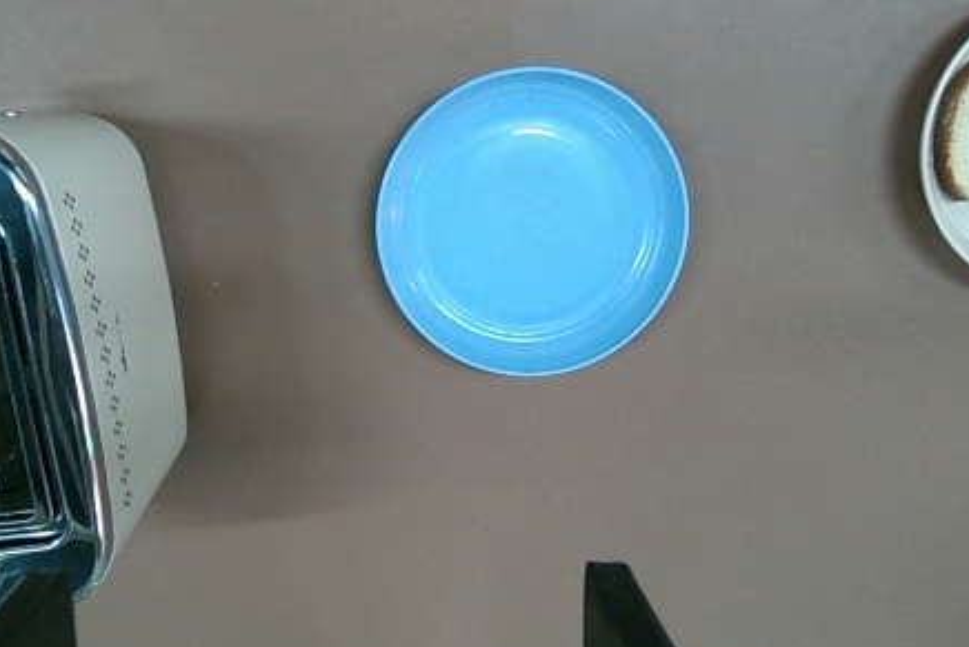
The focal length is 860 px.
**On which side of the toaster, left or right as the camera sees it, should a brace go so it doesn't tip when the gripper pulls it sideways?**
right

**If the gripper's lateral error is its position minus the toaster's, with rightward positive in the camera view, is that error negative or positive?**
positive

